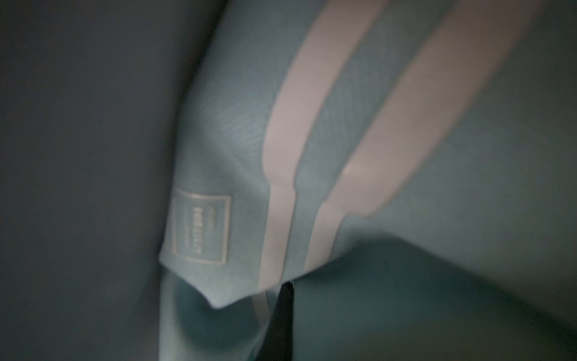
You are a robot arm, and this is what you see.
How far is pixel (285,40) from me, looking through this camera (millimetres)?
roughly 51 millimetres
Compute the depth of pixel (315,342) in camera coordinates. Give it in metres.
roughly 0.066 metres
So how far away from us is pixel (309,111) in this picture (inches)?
roughly 2.1 inches
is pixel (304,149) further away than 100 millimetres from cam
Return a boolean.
false
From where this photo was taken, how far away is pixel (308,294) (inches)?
roughly 3.2 inches
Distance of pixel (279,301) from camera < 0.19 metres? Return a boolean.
true
